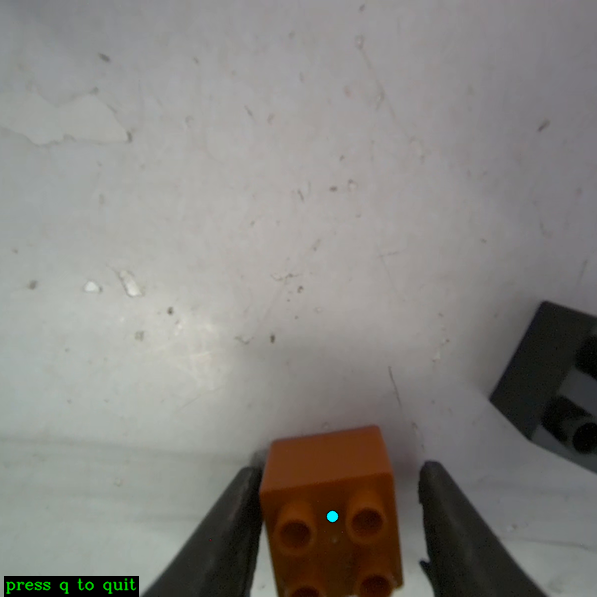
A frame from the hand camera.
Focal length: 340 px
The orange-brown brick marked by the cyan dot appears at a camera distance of 0.08 metres.
